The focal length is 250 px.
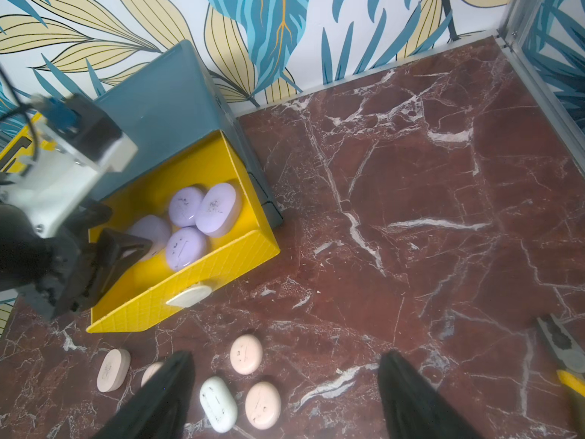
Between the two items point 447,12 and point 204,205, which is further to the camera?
point 447,12

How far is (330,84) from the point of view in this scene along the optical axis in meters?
0.585

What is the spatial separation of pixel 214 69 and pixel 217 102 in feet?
0.945

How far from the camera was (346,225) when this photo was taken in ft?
1.390

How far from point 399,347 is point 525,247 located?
0.204m

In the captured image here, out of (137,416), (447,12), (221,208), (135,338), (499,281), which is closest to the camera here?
(137,416)

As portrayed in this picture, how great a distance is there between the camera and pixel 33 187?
186mm

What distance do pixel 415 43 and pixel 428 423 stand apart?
65.0 cm

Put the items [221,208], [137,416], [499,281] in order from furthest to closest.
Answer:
[499,281] > [221,208] > [137,416]

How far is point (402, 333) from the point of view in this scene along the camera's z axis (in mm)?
342

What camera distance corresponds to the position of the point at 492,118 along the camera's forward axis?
1.395 ft

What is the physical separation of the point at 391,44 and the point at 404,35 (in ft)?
0.087

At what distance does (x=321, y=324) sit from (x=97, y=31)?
0.643m

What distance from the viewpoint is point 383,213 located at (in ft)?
1.359

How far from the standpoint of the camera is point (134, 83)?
360 millimetres

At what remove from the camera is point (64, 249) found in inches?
7.21

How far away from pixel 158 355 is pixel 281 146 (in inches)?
16.82

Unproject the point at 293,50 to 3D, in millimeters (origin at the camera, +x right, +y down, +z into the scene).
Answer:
(0, -330, 529)

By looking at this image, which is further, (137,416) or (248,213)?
(248,213)

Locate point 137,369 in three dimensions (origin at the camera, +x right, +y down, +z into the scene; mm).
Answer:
(-269, 241, 428)

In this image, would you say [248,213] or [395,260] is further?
[395,260]

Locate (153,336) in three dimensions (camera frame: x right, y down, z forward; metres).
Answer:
(-0.248, 0.194, 0.443)

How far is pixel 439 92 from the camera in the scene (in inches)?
18.67
